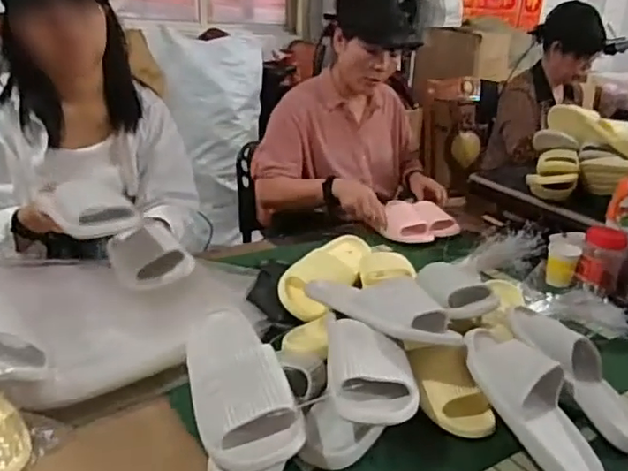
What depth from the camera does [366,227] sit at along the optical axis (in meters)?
1.53

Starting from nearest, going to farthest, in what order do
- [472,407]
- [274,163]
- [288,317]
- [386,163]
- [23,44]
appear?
1. [472,407]
2. [288,317]
3. [23,44]
4. [274,163]
5. [386,163]

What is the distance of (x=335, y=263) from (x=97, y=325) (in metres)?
0.40

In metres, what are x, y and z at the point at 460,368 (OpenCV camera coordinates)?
(0.215, 0.195, 0.829)

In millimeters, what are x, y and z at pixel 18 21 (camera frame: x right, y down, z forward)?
(-550, -402, 1193)

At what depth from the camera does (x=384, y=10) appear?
159.2 cm

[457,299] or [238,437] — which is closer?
[238,437]

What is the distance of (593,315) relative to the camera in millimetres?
1118

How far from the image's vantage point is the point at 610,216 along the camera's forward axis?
1.37 m

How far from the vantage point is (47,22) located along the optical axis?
121.2 cm

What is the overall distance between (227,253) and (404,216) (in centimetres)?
48.6

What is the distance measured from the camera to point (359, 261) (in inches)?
45.76

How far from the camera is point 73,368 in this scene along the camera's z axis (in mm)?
845

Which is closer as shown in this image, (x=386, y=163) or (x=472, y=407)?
(x=472, y=407)

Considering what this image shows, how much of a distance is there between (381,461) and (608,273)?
0.84 metres

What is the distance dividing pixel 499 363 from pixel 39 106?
1.02 metres

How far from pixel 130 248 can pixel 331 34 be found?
92.1 centimetres

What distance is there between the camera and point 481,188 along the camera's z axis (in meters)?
1.82

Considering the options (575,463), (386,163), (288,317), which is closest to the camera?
(575,463)

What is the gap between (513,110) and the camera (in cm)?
219.1

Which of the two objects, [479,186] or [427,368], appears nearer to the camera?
[427,368]

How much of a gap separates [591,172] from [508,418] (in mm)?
990

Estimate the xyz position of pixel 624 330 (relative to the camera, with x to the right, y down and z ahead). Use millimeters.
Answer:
(622, 191, 1095)
